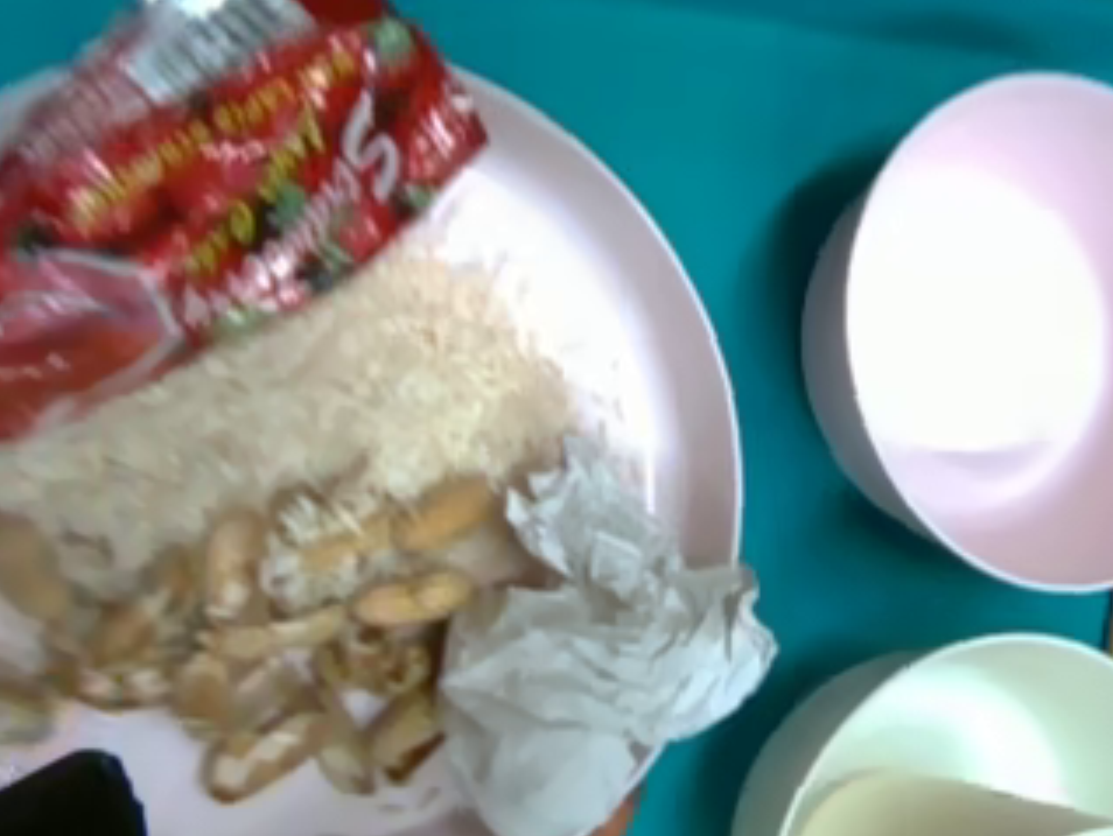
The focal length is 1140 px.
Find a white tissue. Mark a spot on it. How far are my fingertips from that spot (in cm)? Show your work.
Where the fingertips would meet: at (674, 815), depth ≈ 9.5 cm
White tissue: at (600, 666), depth ≈ 22.1 cm
Ahead = object depth - fingertip depth = 22.1 - 9.5 = 12.6 cm
Right of the fingertips ≈ -1.6 cm
Down from the fingertips ≈ 1.5 cm
Distance = √(ahead² + right² + down²) = √(12.6² + (-1.6)² + 1.5²) = 12.8 cm
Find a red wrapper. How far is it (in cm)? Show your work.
Location: (148, 232)
Edge pixels: (18, 141), (138, 381)
Span in pixels = √((138 - 18)² + (381 - 141)²) = 268 px
True span ≈ 4.7 cm
Depth = focal length × true span / span in pixels = 1140 × 4.7 / 268 = 20.0 cm
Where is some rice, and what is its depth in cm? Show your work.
Location: (390, 386)
Edge pixels: (96, 544), (513, 329)
Span in pixels = √((513 - 96)² + (544 - 329)²) = 469 px
True span ≈ 9.5 cm
Depth = focal length × true span / span in pixels = 1140 × 9.5 / 469 = 23.1 cm
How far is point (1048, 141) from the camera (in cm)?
28.2
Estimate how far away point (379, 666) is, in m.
0.232
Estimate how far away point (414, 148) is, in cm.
21.7
